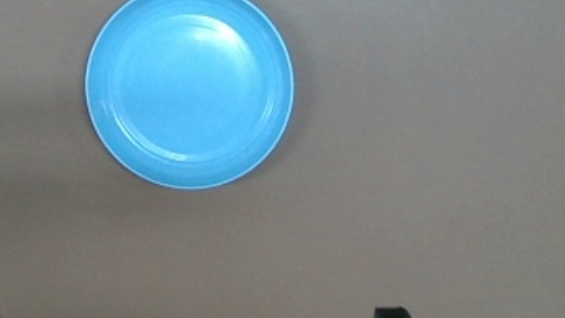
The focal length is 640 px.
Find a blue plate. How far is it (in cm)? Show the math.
Position in the image: (189, 84)
Edge pixels: (84, 86), (293, 86)
Span in pixels = 293 - 84 = 209 px
Real span: about 19.9 cm
Distance = focal length * real span / span in pixels = 640 * 19.9 / 209 = 60.9 cm
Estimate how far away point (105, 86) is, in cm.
61.2
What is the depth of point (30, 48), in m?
0.622
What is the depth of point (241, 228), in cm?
64.1
